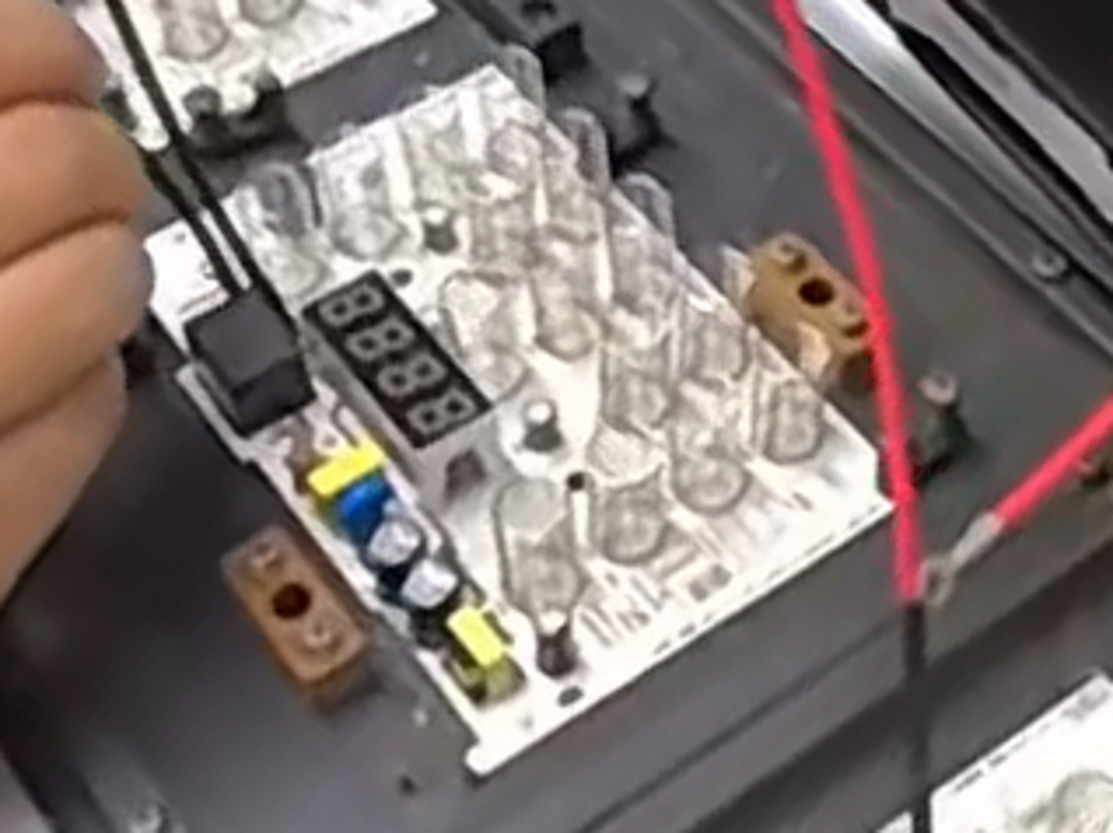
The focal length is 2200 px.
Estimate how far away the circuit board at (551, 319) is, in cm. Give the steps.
Edges: (320, 144), (693, 640)
True size ≈ 11.4 cm
Size in pixels = √((693 − 320)² + (640 − 144)²) = 621 px
Depth = focal length × true size / size in pixels = 2200 × 11.4 / 621 = 40.4 cm
